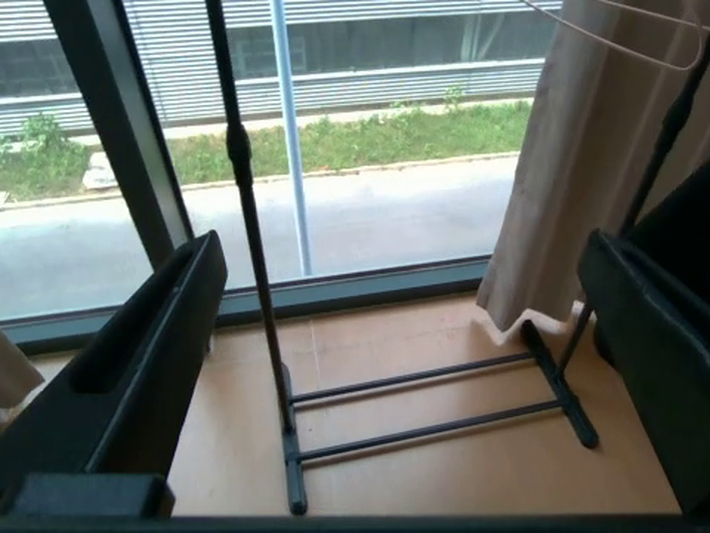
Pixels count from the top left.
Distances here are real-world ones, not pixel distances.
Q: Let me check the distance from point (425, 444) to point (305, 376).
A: Approximately 377 millimetres.
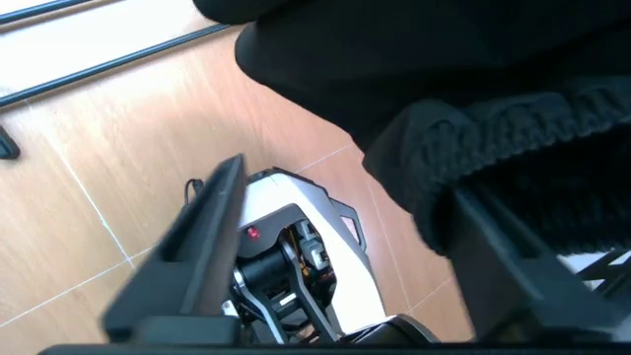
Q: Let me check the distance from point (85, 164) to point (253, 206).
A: Approximately 464 millimetres.
